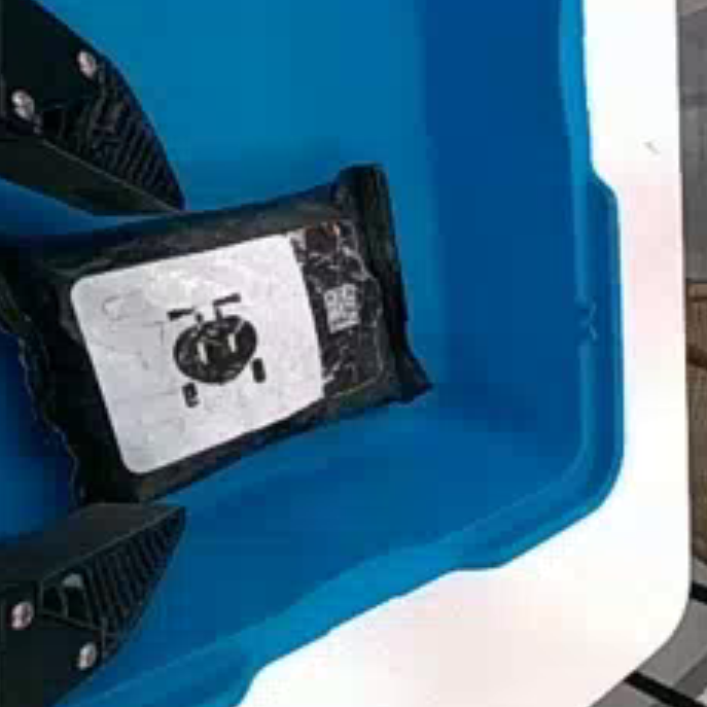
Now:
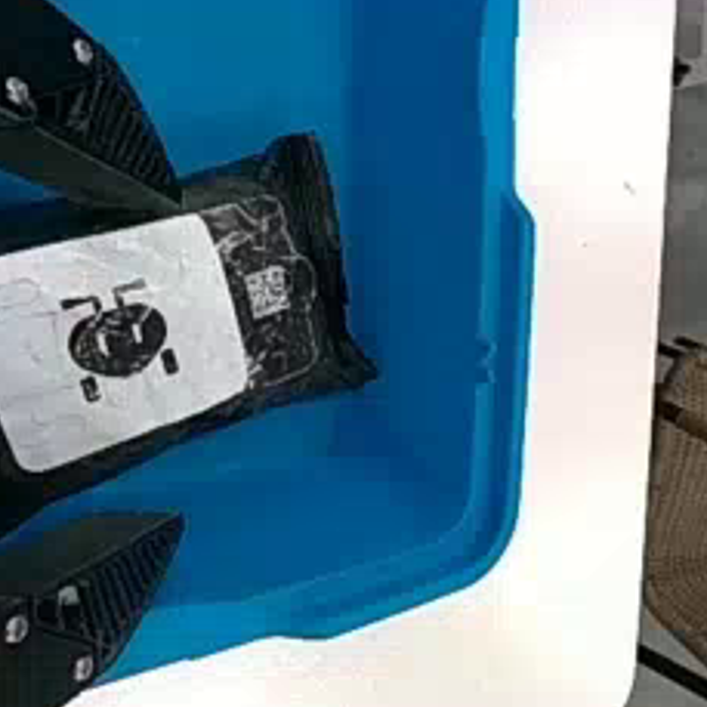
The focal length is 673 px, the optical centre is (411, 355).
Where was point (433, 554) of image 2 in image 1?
[562, 488]
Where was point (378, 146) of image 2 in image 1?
[458, 141]
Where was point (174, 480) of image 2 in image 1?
[324, 456]
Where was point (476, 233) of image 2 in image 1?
[568, 211]
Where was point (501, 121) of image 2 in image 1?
[579, 112]
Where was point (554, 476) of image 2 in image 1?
hidden
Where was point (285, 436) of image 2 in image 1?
[404, 407]
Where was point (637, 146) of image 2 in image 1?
[653, 107]
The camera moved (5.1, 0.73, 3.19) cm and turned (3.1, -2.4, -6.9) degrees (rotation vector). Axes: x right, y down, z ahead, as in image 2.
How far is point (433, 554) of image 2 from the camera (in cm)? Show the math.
Match in image 1: (562, 488)
Lens distortion: small
With the camera's turn undone = (562, 488) rotated by (-3.1, 2.4, 6.9) degrees = (574, 547)
Shift in x = 574 - 433 = 141 px
Pixels from centre = 574 - 411 = 163 px
Depth = (focal length · move right - pixels from centre · move ahead) / shift = (673 · 5.1 - 163 · 3.19) / 141 = (3432.3 - 519.97) / 141 = 2912.33 / 141 = 20.7 cm
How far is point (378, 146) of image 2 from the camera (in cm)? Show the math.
Match in image 1: (458, 141)
Lens distortion: small
With the camera's turn undone = (458, 141) rotated by (-3.1, 2.4, 6.9) degrees = (508, 188)
Shift in x = 508 - 378 = 130 px
Pixels from centre = 508 - 411 = 97 px
Depth = (focal length · move right - pixels from centre · move ahead) / shift = (673 · 5.1 - 97 · 3.19) / 130 = (3432.3 - 309.43) / 130 = 3122.87 / 130 = 24.0 cm
